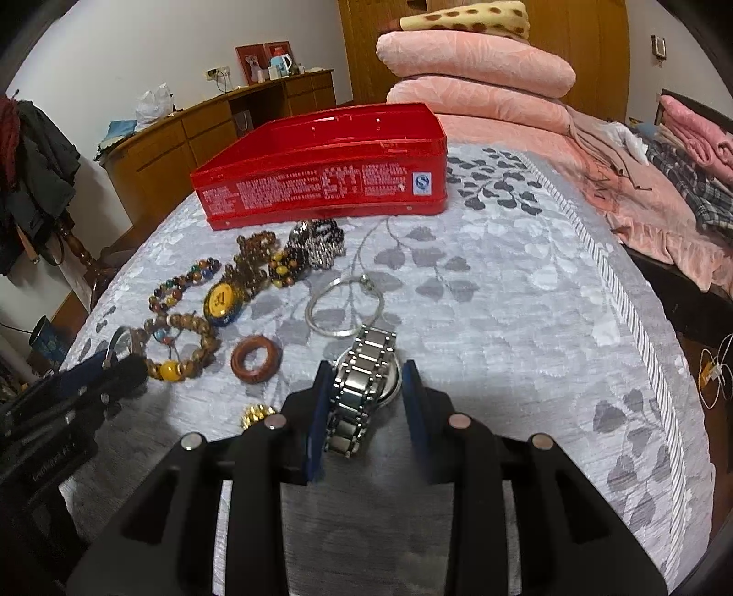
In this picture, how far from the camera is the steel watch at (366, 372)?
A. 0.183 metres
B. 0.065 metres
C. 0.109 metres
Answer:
C.
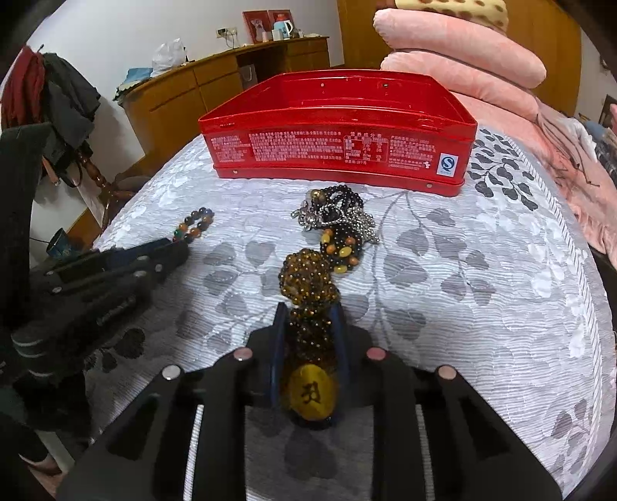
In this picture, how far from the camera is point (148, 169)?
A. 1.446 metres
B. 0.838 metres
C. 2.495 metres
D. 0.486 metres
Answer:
A.
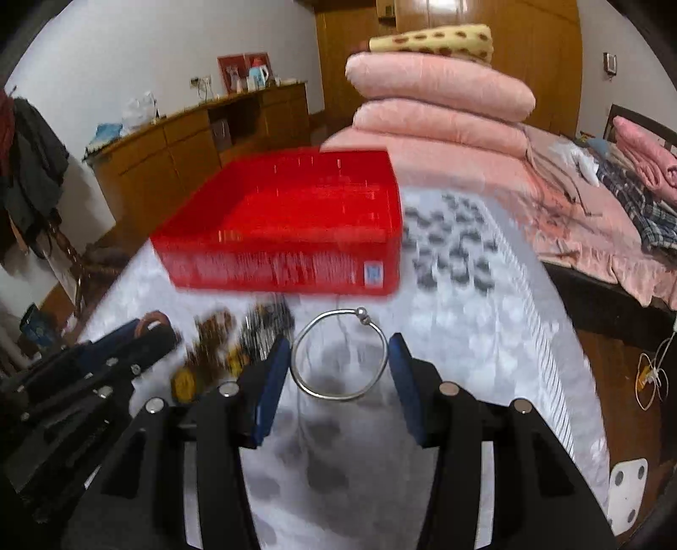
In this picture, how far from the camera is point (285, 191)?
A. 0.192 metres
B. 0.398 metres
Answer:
B.
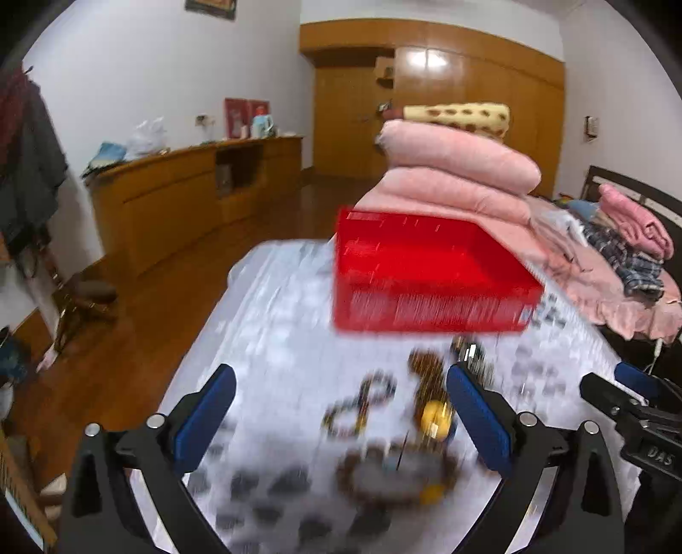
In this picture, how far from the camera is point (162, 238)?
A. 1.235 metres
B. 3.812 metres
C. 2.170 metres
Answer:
A.
